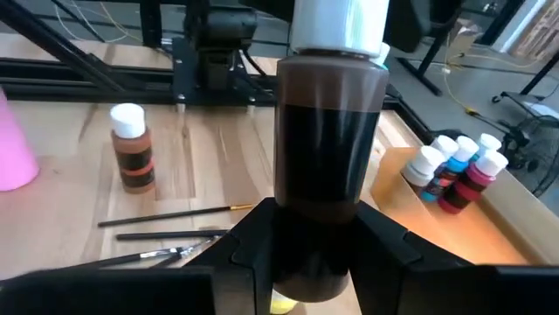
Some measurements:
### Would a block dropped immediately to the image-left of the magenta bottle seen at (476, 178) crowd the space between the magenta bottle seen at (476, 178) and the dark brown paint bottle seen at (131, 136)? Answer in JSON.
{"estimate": "yes"}

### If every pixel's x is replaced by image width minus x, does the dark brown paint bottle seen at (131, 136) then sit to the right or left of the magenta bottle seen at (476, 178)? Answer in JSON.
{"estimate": "right"}

